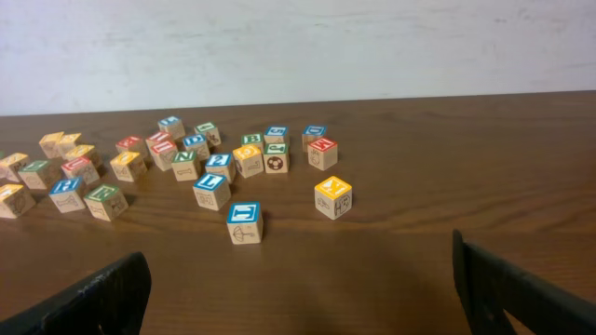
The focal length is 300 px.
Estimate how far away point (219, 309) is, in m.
0.25
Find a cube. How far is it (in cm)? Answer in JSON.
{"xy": [211, 186], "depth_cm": 34.6}
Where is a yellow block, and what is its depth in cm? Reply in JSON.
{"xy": [249, 150], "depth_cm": 40.8}
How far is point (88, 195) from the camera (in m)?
0.35
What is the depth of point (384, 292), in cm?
25.5
